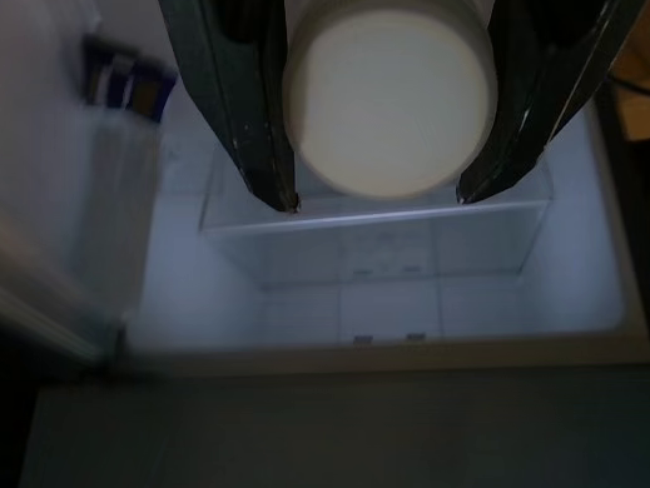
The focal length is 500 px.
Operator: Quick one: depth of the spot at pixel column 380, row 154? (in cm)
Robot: The spot at pixel column 380, row 154 sits about 8.5 centimetres away.
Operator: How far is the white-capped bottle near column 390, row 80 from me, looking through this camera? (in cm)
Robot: Approximately 7.8 centimetres.
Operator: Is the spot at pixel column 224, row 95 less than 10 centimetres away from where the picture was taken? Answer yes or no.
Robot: yes
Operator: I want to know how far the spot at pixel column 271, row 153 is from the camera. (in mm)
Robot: Depth: 85 millimetres.
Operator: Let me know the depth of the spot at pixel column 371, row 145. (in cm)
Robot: Roughly 8.4 centimetres from the viewpoint.
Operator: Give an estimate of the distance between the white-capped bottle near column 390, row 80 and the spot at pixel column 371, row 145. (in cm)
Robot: I get 1.1 centimetres.
